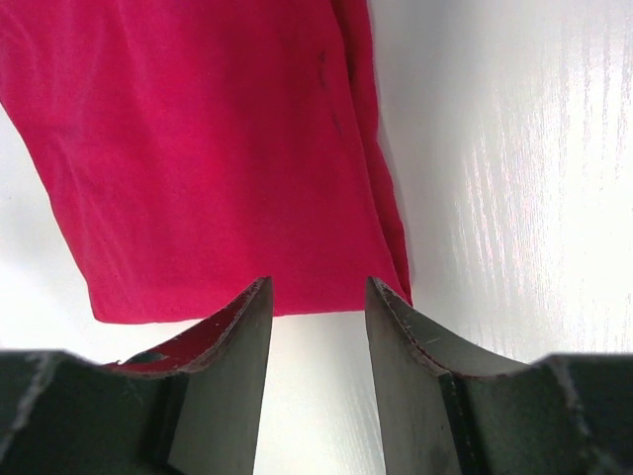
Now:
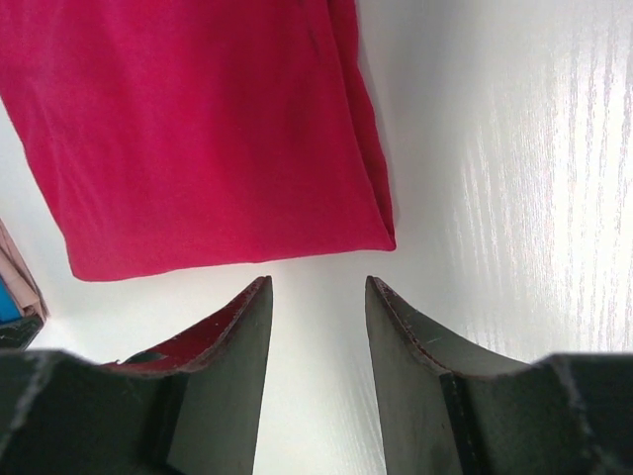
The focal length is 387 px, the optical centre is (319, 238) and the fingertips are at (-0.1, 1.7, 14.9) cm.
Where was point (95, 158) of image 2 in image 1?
[121, 216]
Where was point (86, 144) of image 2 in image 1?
[113, 203]
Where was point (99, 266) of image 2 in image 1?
[120, 311]
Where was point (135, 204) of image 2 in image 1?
[159, 260]
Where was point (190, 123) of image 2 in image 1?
[215, 191]
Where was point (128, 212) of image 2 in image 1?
[151, 267]
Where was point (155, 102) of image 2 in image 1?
[182, 170]
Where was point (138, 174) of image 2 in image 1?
[164, 234]
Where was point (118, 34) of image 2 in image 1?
[147, 105]
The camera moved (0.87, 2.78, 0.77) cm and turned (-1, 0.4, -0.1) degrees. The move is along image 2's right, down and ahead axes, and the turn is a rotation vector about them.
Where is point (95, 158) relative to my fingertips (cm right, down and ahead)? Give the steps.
Same point in image 1: (121, 216)
Lens distortion: small
Without the rotation = (121, 216) rotated by (1, -0.4, 0.1) degrees = (117, 209)
Disparity in y = 209 - 158 = 51 px
Pixels from centre = 209 - 238 = -29 px
Depth = (focal length · move down - pixels from centre · move ahead) / disparity = (387 · 2.78 - (-29) · 0.77) / 51 = (1075.86 - (-22.33)) / 51 = 1098.19 / 51 = 21.5 cm
Right of the camera = (x - centre x) · depth / focal length = (95 - 319) · 21.5 / 387 = -12.4 cm
Down from the camera = (y - centre y) · depth / focal length = (158 - 238) · 21.5 / 387 = -4.4 cm
Offset = (right, down, depth) - fingertips = (-12.4, -4.4, 21.5) - (-0.1, 1.7, 14.9) = (-12.3, -6.1, 6.6) cm
Between the fingers? no
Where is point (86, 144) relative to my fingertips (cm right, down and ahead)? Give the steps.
Same point in image 1: (113, 203)
Lens distortion: small
Without the rotation = (113, 203) rotated by (1, -0.4, 0.1) degrees = (109, 196)
Disparity in y = 196 - 144 = 52 px
Pixels from centre = 196 - 238 = -42 px
Depth = (focal length · move down - pixels from centre · move ahead) / disparity = (387 · 2.78 - (-42) · 0.77) / 52 = (1075.86 - (-32.34)) / 52 = 1108.2 / 52 = 21.3 cm
Right of the camera = (x - centre x) · depth / focal length = (86 - 319) · 21.3 / 387 = -12.8 cm
Down from the camera = (y - centre y) · depth / focal length = (144 - 238) · 21.3 / 387 = -5.2 cm
Offset = (right, down, depth) - fingertips = (-12.8, -5.2, 21.3) - (-0.1, 1.7, 14.9) = (-12.7, -6.9, 6.4) cm
Between the fingers? no
